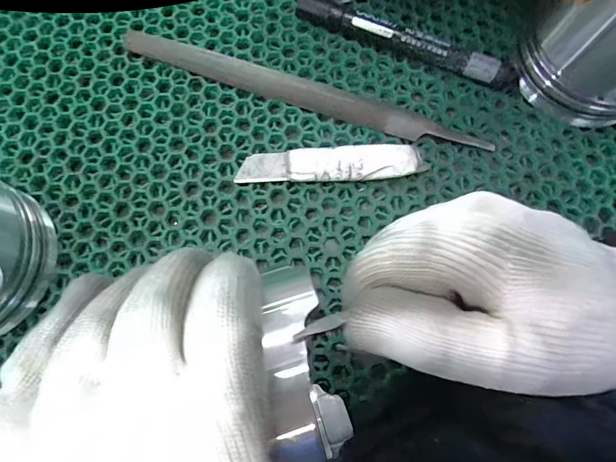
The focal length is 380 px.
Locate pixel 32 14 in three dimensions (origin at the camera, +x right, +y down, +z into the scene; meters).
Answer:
(-0.188, -0.148, 0.263)

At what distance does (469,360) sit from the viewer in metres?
0.117

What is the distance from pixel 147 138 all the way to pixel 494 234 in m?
0.207

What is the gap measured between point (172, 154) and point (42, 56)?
116mm

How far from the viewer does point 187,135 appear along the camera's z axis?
9.51 inches

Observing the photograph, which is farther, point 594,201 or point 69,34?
point 69,34

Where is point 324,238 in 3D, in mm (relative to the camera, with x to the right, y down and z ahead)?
(10, 4, 228)

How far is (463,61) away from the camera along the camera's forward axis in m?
0.237

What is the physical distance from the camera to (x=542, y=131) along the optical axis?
244 millimetres

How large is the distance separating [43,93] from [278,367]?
0.243 metres

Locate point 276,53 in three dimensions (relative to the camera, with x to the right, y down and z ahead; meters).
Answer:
(-0.021, -0.118, 0.256)

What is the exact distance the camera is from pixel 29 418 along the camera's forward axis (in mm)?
95

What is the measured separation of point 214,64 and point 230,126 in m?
0.044

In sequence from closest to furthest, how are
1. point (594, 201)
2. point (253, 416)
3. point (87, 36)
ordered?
point (253, 416) < point (594, 201) < point (87, 36)

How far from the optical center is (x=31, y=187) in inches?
9.16

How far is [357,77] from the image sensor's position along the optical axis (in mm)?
252

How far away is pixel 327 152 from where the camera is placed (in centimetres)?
23.1

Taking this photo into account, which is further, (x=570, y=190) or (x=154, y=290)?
(x=570, y=190)

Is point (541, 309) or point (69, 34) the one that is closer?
point (541, 309)

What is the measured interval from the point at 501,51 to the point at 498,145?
0.067 m

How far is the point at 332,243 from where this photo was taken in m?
0.227

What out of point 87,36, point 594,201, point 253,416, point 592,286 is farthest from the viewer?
point 87,36
